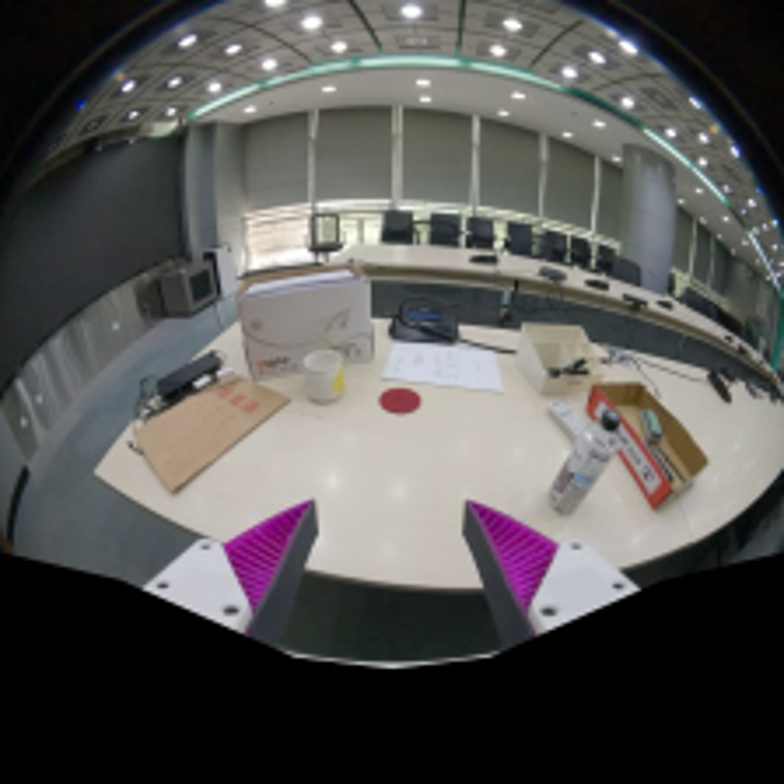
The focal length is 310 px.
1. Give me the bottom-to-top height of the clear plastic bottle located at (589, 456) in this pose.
About 17.8 centimeters
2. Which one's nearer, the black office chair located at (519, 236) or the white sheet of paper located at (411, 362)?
The white sheet of paper
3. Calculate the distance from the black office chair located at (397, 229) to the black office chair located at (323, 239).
About 124.1 centimeters
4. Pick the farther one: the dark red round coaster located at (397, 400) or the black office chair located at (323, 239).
The black office chair
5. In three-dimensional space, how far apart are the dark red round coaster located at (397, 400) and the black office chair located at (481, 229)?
About 491.7 centimeters
